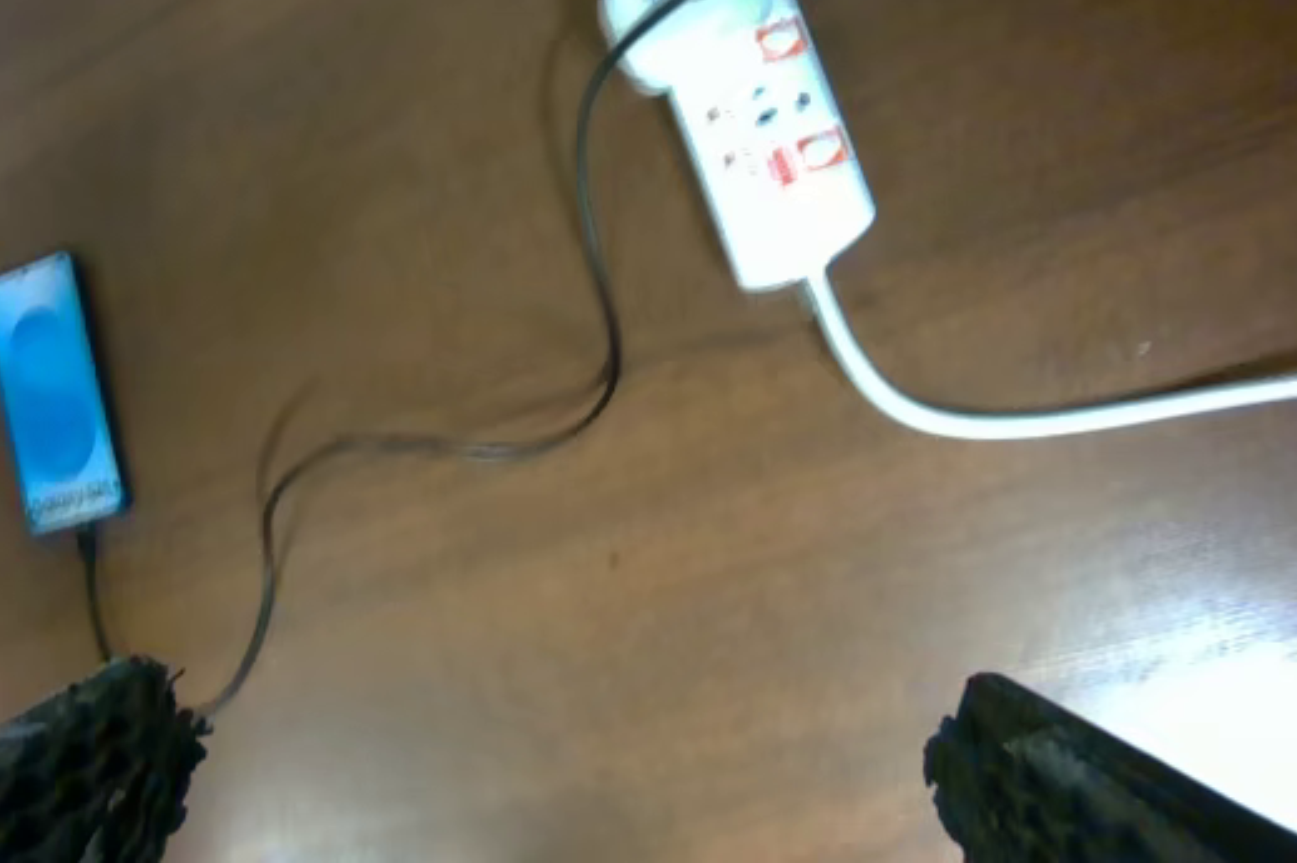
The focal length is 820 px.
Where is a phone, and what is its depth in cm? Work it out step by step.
Position in the image: (71, 490)
Edge pixels: (21, 266), (80, 523)
Apparent size = √((80 - 21)² + (523 - 266)²) = 264 px
Physical size ≈ 16.4 cm
Distance = focal length × physical size / apparent size = 820 × 16.4 / 264 = 50.9 cm
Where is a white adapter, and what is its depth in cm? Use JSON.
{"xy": [723, 56], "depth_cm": 37.6}
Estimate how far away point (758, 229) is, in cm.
38.0
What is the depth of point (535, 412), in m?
0.430
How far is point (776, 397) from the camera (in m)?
0.401
